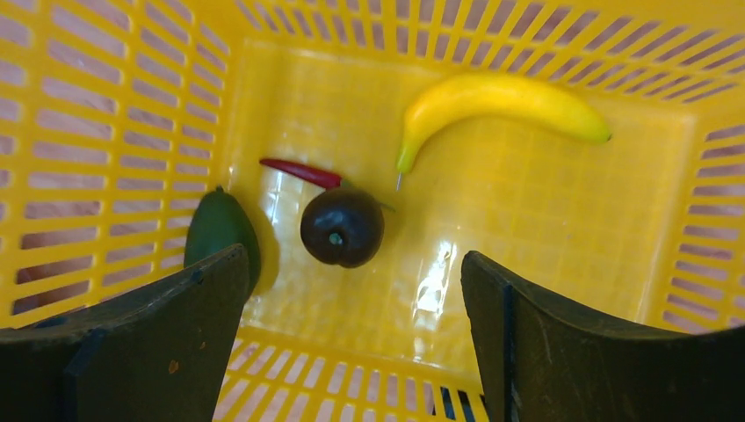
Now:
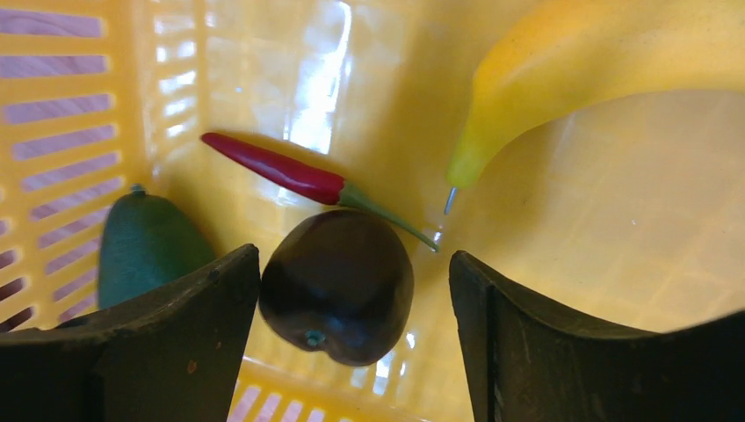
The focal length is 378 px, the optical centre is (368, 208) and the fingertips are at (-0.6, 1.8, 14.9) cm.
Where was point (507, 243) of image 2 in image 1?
[429, 205]
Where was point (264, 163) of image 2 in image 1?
[297, 169]
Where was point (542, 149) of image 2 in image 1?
[440, 154]
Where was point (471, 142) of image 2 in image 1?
[405, 145]
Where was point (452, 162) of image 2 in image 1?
[398, 159]
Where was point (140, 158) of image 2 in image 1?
[221, 174]
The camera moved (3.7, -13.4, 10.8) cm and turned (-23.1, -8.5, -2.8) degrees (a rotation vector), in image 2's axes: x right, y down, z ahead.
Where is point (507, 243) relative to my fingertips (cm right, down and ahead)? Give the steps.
Match in image 1: (429, 205)
Lens distortion: small
Corrected for the turn = (429, 205) rotated by (23.1, 8.5, 2.8) degrees = (502, 45)
Disparity in y = 45 - 243 = -198 px
Pixels from centre = 45 - 208 = -163 px
Depth = (focal length × move down - pixels from centre × move ahead) / disparity = (378 × (-13.4) - (-163) × 10.8) / (-198) = (-5065.2 - (-1760.4)) / (-198) = -3304.8 / (-198) = 16.7 cm
Right of the camera = (x - centre x) × depth / focal length = (507 - 368) × 16.7 / 378 = 6.1 cm
Down from the camera = (y - centre y) × depth / focal length = (243 - 208) × 16.7 / 378 = 1.5 cm
Offset = (right, down, depth) - fingertips = (6.1, 1.5, 16.7) - (-0.6, 1.8, 14.9) = (6.7, -0.3, 1.8) cm
Between the fingers? no
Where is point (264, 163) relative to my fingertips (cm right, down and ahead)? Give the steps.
Match in image 1: (297, 169)
Lens distortion: small
Corrected for the turn = (297, 169) rotated by (23.1, 8.5, 2.8) degrees = (355, -2)
Disparity in y = -2 - 163 = -165 px
Pixels from centre = -2 - 208 = -210 px
Depth = (focal length × move down - pixels from centre × move ahead) / disparity = (378 × (-13.4) - (-210) × 10.8) / (-165) = (-5065.2 - (-2268)) / (-165) = -2797.2 / (-165) = 17.0 cm
Right of the camera = (x - centre x) × depth / focal length = (264 - 368) × 17.0 / 378 = -4.7 cm
Down from the camera = (y - centre y) × depth / focal length = (163 - 208) × 17.0 / 378 = -2.0 cm
Offset = (right, down, depth) - fingertips = (-4.7, -2.0, 17.0) - (-0.6, 1.8, 14.9) = (-4.1, -3.8, 2.1) cm
Between the fingers? no
